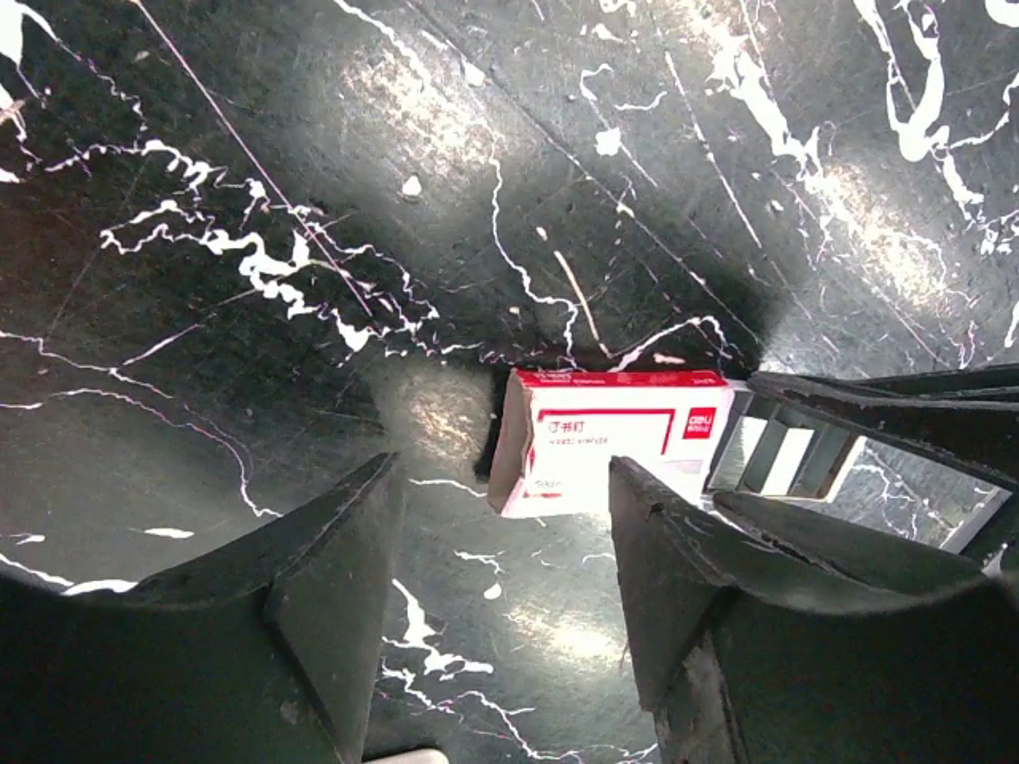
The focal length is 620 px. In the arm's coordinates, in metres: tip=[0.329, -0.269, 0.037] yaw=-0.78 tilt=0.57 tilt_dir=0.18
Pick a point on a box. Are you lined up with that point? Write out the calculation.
Box: at (567, 420)
Going straight down, the gripper lands at: (475, 426)
Offset right in the picture ≈ 0.021 m
Offset up in the picture ≈ 0.004 m
Picture right, in the arm's axes = (cos(yaw), sin(yaw)) = (cos(-0.78), sin(-0.78)) = (0.711, -0.703)
Picture up, in the arm's axes = (-sin(yaw), cos(yaw)) = (0.703, 0.711)
Move = offset right × picture right + offset up × picture up = 0.021 × (0.711, -0.703) + 0.004 × (0.703, 0.711) = (0.018, -0.012) m
Goal = tip + move = (0.329, -0.269) + (0.018, -0.012) = (0.347, -0.281) m
Length of the move = √(0.018² + (-0.012)²) = 0.022 m
Lined up (within 0.02 m)? 0.022 ≥ 0.02, so no
